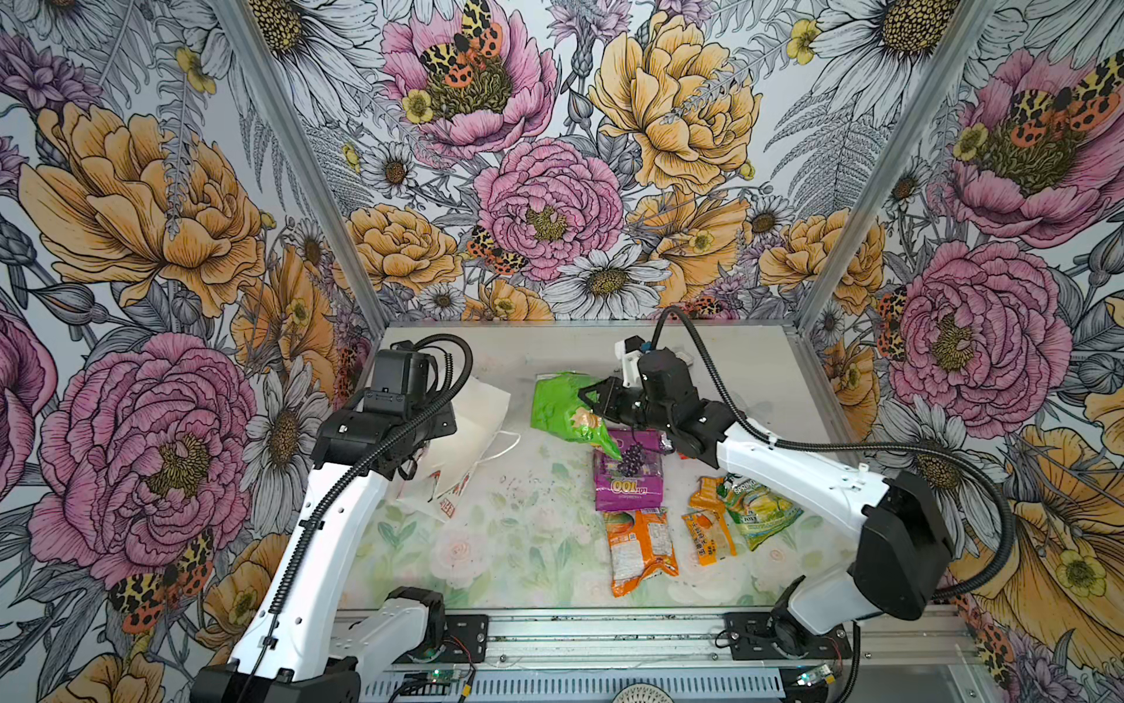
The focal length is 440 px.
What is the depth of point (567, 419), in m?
0.797
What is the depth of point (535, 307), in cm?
122.9
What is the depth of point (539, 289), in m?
1.184
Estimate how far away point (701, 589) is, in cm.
81.2
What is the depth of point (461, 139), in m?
0.890
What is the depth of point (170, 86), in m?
0.612
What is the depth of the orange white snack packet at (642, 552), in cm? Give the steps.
Actual span ≈ 12.8 cm
Endpoints: (609, 555), (675, 549)
Span in pixels = sqrt((675 - 609)^2 + (555 - 549)^2) = 66 px
Depth = focal length * actual span / span in pixels = 440 * 12.8 / 66 = 85.3 cm
